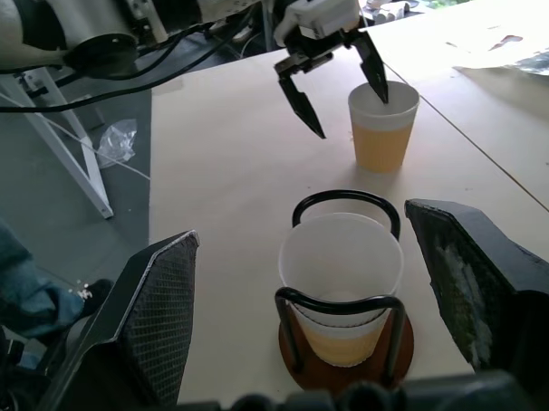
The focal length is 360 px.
### camera to point (419,348) distance pls
Use cm.
26.7 cm

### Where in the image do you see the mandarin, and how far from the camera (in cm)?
No mandarin in this image

### Where in the image can you see the holder?
(344,379)

### For this image, determine the depth of point (548,69). Use cm.
44.9 cm

